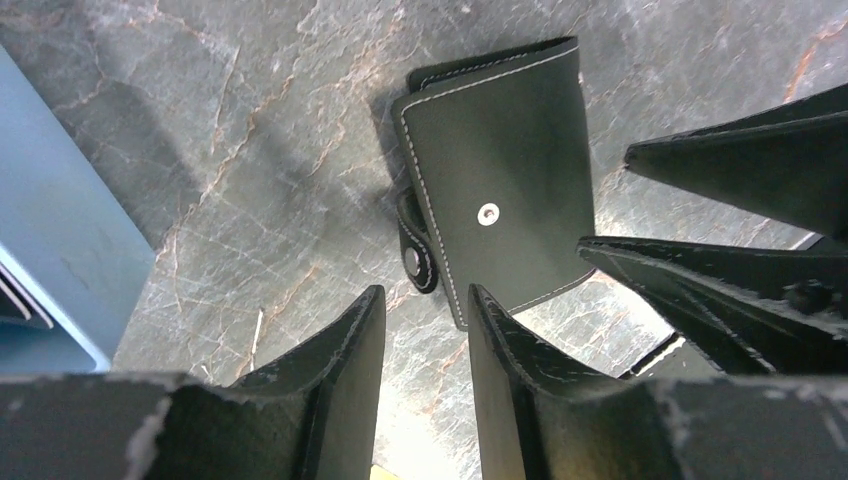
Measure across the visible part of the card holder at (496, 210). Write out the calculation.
Physical size ≈ 8.2 cm
Edge pixels: (402, 195), (590, 175)
Size in the image = √((590 − 402)² + (195 − 175)²) = 189 px
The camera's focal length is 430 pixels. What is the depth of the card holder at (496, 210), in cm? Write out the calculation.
Depth = focal length × physical size ÷ size in the image = 430 × 8.2 ÷ 189 = 18.7 cm
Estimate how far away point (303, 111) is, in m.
0.153
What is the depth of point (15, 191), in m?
0.090
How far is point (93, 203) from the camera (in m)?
0.123
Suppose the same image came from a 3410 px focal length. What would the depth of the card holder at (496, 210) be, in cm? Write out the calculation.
Depth = focal length × physical size ÷ size in the image = 3410 × 8.2 ÷ 189 = 147.9 cm
